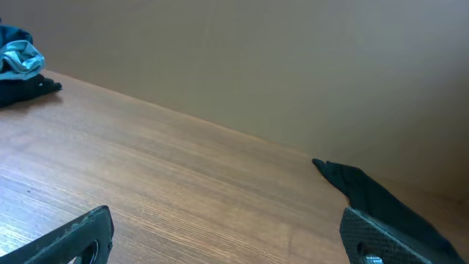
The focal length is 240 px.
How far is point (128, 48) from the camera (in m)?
0.61
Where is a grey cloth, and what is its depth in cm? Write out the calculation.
Pixel: (22, 59)
Opposite edges: (22, 40), (22, 79)
Span in the image = 79 - 40 = 39 px
Real span ~ 8.0 cm
Depth = focal length * real span / span in the image = 240 * 8.0 / 39 = 49.2 cm
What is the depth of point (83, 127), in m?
0.47
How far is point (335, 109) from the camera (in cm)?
56.8
